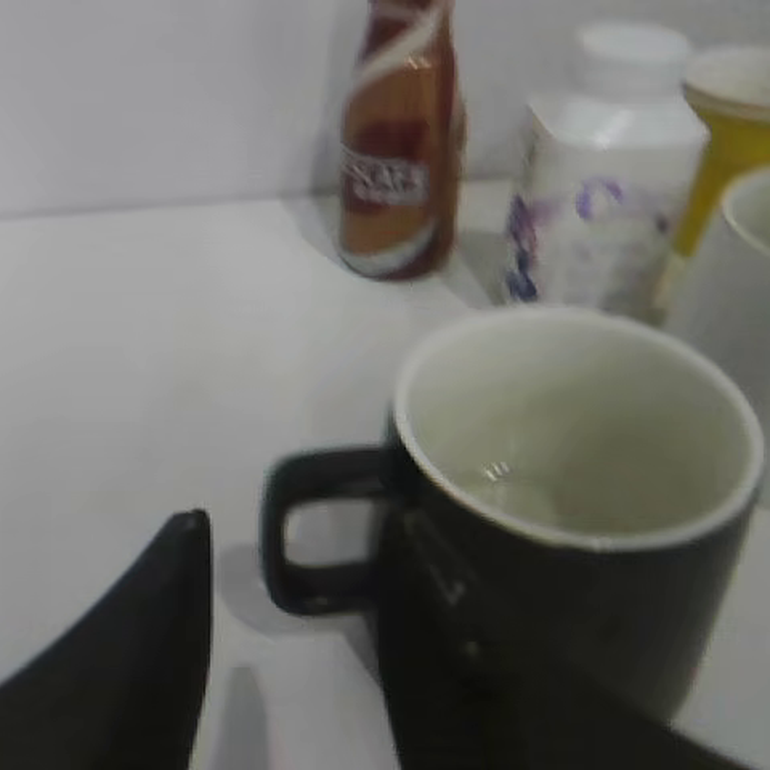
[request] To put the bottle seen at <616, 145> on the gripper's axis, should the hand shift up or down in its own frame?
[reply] up
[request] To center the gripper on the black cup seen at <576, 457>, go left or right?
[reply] right
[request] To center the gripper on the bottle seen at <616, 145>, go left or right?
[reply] right
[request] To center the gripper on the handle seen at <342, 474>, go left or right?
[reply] right
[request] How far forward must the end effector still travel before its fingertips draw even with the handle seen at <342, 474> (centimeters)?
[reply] 6.4cm
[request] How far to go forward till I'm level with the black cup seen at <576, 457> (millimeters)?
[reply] 99mm
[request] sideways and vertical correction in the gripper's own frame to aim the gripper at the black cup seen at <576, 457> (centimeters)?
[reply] 8.2cm to the right / 3.4cm down
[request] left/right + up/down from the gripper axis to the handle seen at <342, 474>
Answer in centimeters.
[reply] 1.3cm to the right / 2.0cm down
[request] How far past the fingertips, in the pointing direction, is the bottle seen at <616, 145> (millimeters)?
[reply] 190mm
